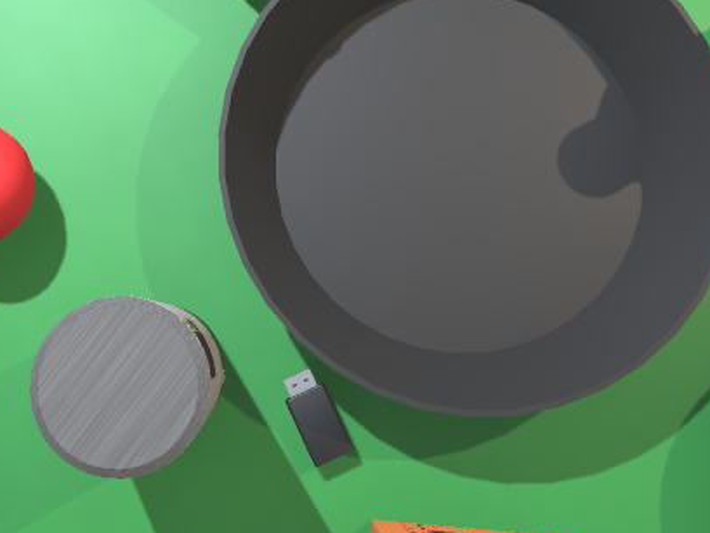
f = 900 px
The pan located at (x=464, y=146) is at a depth of 461 mm.
The plug located at (x=316, y=419) is at a depth of 438 mm.
From the lens, the can located at (x=125, y=384) is about 322 mm away.
The point at (x=481, y=59) has a depth from the camera of 465 mm.
The segment joining the pan located at (x=464, y=146) and the can located at (x=125, y=384) has a length of 221 mm.
The distance from the camera to the point at (x=125, y=394) is 322 mm.
